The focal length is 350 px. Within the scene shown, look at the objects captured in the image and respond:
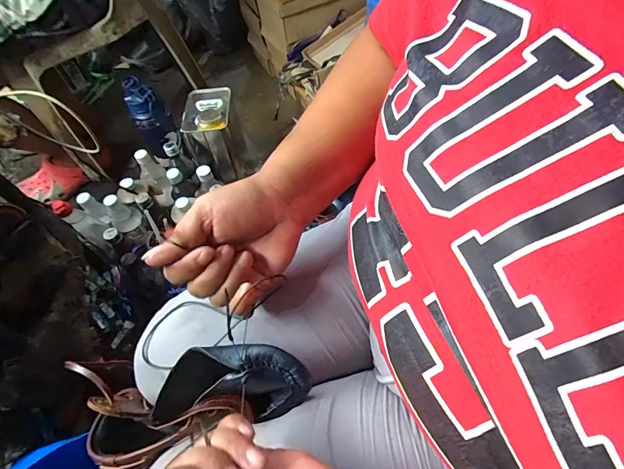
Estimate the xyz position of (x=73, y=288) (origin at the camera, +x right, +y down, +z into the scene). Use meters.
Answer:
(-0.360, 0.082, 0.532)

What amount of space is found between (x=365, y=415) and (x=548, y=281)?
0.646 ft

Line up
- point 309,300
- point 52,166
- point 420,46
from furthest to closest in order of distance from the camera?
point 52,166
point 309,300
point 420,46

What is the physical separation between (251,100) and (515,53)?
124.5cm

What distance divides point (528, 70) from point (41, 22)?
0.90 m

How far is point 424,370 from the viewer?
20.1 centimetres

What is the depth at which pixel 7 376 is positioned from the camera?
1.515 feet

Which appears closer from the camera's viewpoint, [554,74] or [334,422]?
[554,74]

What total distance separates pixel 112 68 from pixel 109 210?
811mm

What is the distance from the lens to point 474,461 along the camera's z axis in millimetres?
185

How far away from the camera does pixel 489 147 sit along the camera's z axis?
0.15m

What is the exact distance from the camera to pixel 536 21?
13.9 centimetres

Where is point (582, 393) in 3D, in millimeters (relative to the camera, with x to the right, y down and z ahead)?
(90, 53, 117)

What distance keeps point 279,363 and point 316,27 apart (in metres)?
1.01

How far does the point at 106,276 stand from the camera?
777 mm

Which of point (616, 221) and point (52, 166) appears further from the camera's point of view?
point (52, 166)

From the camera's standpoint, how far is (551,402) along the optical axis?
12.7 centimetres

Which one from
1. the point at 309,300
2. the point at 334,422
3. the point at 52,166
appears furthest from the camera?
the point at 52,166

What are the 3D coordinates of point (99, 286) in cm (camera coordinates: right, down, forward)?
(-45.7, 11.2, 75.7)

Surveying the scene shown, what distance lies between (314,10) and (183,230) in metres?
0.94

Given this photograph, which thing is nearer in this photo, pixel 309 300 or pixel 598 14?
pixel 598 14

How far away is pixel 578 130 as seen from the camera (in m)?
0.13

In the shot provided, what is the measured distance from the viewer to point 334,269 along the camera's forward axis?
328mm
